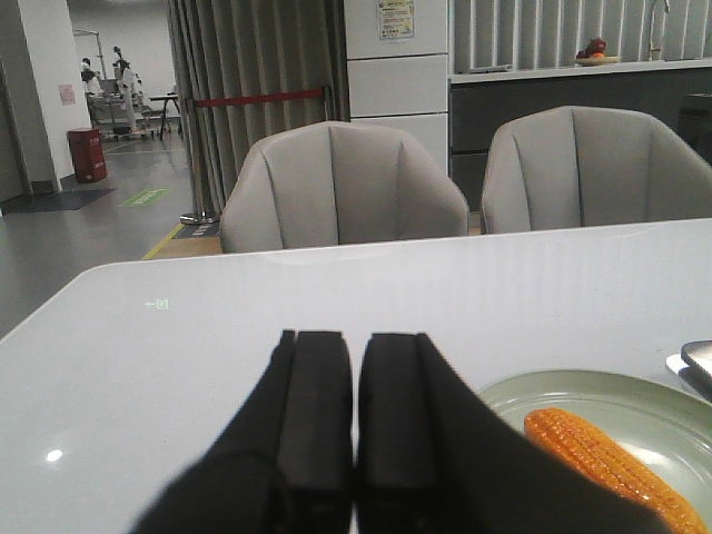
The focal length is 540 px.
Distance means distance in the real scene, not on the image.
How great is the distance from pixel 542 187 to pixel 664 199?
238 mm

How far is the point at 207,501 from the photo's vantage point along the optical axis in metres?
0.065

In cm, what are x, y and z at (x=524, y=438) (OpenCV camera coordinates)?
(2.3, 2.8, 7.7)

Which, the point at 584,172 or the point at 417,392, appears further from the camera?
the point at 584,172

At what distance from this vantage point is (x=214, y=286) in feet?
2.448

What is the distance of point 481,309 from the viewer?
2.064 ft

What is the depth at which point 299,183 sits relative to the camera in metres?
1.143

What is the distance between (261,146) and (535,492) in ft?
3.685

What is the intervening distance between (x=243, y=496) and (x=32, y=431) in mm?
493

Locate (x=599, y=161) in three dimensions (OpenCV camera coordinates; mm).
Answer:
(522, -173, 1183)

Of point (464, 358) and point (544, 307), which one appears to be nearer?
point (464, 358)

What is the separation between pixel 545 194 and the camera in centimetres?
117.7

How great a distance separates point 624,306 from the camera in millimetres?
613

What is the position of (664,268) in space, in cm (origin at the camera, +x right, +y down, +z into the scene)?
(39.8, 3.4, 71.2)

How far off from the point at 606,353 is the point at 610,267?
0.242 meters

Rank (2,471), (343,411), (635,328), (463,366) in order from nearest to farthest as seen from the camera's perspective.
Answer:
(343,411) → (2,471) → (463,366) → (635,328)

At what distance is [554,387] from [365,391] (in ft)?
1.270

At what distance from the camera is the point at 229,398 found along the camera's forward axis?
0.490 m

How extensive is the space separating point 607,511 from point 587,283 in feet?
2.203

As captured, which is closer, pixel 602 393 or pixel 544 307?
pixel 602 393

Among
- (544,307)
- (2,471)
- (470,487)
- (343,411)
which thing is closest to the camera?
(470,487)

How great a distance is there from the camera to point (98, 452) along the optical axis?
43.2 centimetres

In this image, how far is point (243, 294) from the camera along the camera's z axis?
2.347 feet
